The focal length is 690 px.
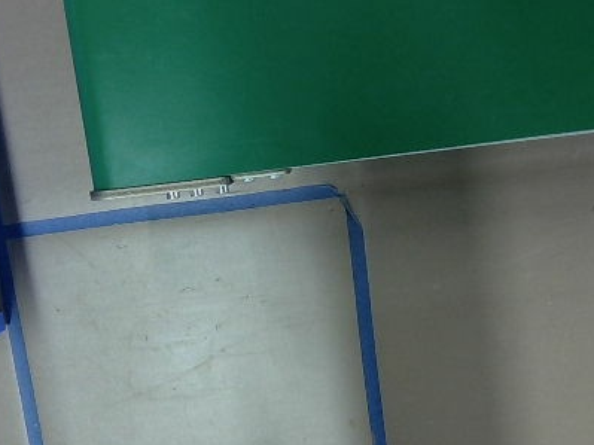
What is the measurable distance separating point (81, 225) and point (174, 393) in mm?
132

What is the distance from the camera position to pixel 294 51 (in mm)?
381

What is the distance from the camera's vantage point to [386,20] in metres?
0.379

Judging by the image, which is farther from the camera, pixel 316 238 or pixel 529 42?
pixel 316 238

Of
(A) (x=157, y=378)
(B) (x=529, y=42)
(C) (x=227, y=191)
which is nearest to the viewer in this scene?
(B) (x=529, y=42)

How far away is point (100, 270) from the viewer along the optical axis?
0.467m

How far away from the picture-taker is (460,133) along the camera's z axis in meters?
0.383

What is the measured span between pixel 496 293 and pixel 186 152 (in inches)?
9.05

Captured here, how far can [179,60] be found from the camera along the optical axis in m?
0.383

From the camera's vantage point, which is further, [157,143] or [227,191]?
[227,191]

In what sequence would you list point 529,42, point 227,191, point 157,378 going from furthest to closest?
point 157,378 → point 227,191 → point 529,42

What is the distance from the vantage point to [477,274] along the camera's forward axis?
466mm

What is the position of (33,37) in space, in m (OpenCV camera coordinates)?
(-0.170, -0.119, 0.449)

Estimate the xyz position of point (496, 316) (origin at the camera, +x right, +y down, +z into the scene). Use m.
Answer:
(0.136, 0.064, 0.469)

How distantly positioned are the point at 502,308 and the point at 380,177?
123 mm

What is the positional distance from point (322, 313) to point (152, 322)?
0.116 metres

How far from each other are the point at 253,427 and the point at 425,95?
25.6cm

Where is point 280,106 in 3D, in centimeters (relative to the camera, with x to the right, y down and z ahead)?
(-0.9, -6.4, 38.4)

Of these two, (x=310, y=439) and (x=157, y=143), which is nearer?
(x=157, y=143)

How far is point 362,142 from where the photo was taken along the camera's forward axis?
384 millimetres

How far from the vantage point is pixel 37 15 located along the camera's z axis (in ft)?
1.466

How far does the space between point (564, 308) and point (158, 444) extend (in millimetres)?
296

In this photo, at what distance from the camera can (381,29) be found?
0.379 meters
